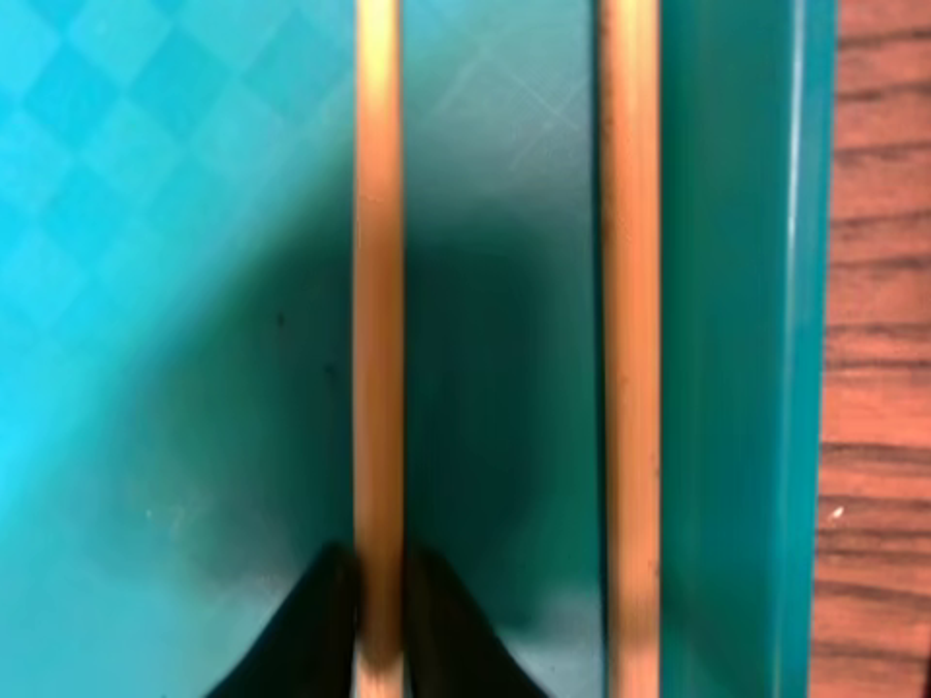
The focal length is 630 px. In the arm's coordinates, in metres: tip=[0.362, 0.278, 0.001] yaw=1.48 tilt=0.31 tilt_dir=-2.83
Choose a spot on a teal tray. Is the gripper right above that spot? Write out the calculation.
Teal tray: pixel (59, 214)
Where the gripper would land: (377, 576)
Gap right in the image ≈ -0.051 m
Gap up in the image ≈ 0.055 m
Image right, in the arm's axes = (cos(yaw), sin(yaw)) = (cos(1.48), sin(1.48)) = (0.091, 0.996)
Image up, in the arm's axes = (-sin(yaw), cos(yaw)) = (-0.996, 0.091)
Move = gap right * image right + gap up * image up = -0.051 * (0.091, 0.996) + 0.055 * (-0.996, 0.091) = (-0.059, -0.046) m
Goal = tip + move = (0.362, 0.278) + (-0.059, -0.046) = (0.303, 0.232) m
Length of the move = sqrt((-0.059)^2 + (-0.046)^2) = 0.075 m
Lined up (within 0.02 m)? 0.075 >= 0.02, so no
